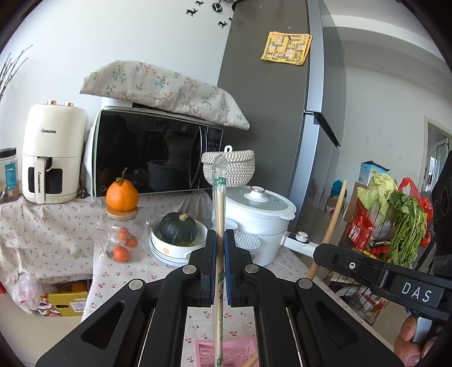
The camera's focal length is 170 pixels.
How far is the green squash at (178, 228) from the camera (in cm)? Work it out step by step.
Real size ≈ 9.7 cm
Opposite edges: (159, 226), (197, 231)
Apparent size = √((197 - 159)² + (231 - 226)²) = 38 px
Depth = focal length × real size / apparent size = 170 × 9.7 / 38 = 43.4 cm
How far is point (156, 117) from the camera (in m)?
0.45
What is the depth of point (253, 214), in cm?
38.1
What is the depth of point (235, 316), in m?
0.28
